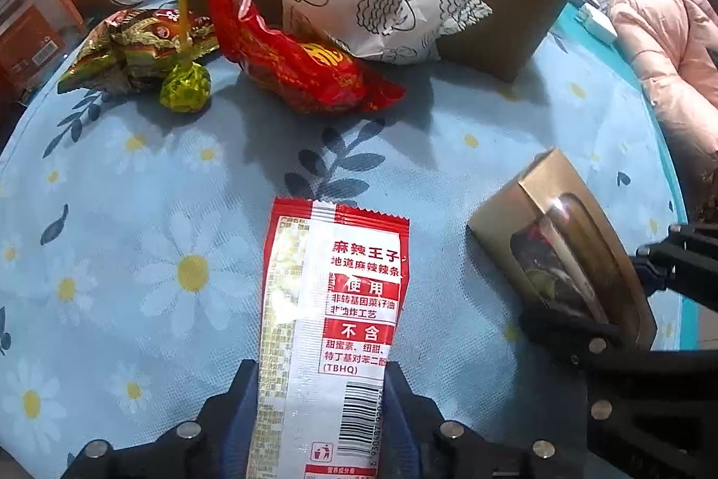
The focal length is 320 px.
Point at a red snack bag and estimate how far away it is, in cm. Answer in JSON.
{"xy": [337, 262], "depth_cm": 12.3}
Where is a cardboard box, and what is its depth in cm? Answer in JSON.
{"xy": [543, 229], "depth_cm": 9.3}
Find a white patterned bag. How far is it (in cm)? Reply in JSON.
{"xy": [386, 11], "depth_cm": 9.8}
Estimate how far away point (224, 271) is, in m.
0.130
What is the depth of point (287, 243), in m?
0.125
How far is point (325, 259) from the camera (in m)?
0.123
